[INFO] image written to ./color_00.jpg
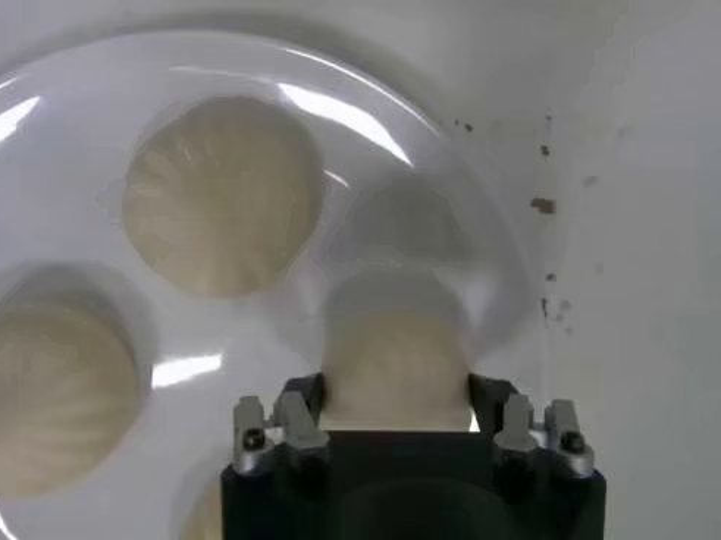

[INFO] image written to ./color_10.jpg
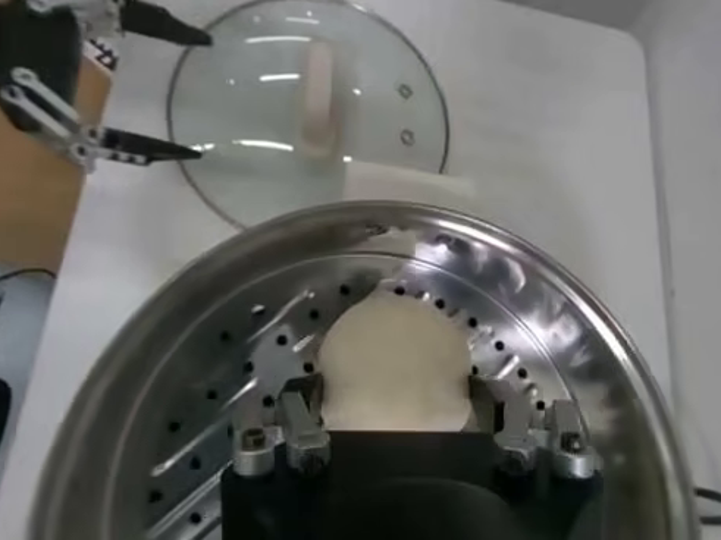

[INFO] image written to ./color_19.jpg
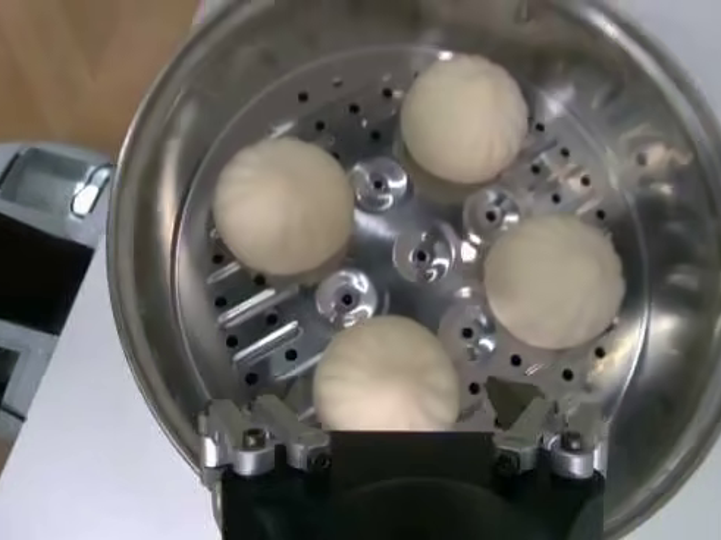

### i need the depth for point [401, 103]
0.308 m

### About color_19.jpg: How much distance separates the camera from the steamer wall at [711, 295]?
0.220 m

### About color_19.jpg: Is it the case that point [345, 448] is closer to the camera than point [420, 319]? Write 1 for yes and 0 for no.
1

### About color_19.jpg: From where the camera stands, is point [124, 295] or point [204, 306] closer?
point [124, 295]

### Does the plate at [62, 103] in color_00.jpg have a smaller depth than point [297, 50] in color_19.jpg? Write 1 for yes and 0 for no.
1

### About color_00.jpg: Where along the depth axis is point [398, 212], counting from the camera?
0.234 m

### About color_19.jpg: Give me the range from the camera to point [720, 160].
0.223 m

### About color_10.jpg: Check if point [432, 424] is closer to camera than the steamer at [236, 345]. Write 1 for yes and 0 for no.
1

